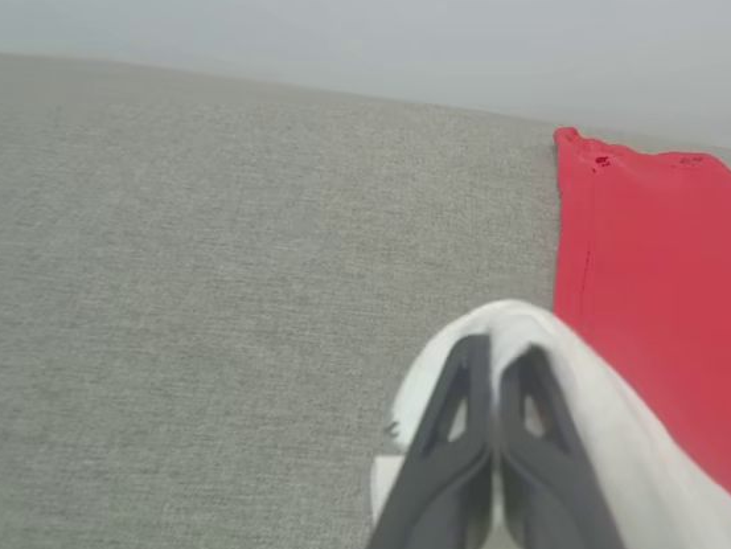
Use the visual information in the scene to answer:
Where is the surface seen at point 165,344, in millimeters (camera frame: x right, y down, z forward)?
(-70, 26, 257)

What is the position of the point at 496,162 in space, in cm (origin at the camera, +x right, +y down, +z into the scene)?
(7.5, -6.6, 37.3)

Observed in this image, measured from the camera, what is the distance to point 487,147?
38.7 cm

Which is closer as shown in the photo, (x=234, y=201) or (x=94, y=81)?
(x=234, y=201)

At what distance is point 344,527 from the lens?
20.1 centimetres

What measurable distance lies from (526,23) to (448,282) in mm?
373

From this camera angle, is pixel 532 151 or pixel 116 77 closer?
pixel 532 151

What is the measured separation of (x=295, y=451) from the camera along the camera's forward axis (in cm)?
22.1

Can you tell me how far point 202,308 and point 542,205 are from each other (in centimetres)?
17.2

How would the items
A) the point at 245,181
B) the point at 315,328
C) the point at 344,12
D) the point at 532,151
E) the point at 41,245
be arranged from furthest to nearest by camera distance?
1. the point at 344,12
2. the point at 532,151
3. the point at 245,181
4. the point at 41,245
5. the point at 315,328

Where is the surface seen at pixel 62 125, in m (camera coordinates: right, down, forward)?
(-0.154, -0.078, 0.388)

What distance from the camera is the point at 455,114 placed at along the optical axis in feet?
1.392

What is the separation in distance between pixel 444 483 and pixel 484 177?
0.298 meters

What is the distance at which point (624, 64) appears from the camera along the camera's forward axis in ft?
1.857

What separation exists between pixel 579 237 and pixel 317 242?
12.4cm

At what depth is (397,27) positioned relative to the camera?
0.587 m

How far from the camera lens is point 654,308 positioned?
27.2 cm

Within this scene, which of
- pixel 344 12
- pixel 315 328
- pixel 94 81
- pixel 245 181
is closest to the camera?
pixel 315 328

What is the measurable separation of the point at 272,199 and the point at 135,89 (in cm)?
15.5

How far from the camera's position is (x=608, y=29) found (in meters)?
0.550

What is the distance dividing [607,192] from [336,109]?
0.176 meters

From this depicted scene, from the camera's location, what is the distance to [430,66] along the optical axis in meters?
0.605

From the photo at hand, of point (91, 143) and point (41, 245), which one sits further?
point (91, 143)
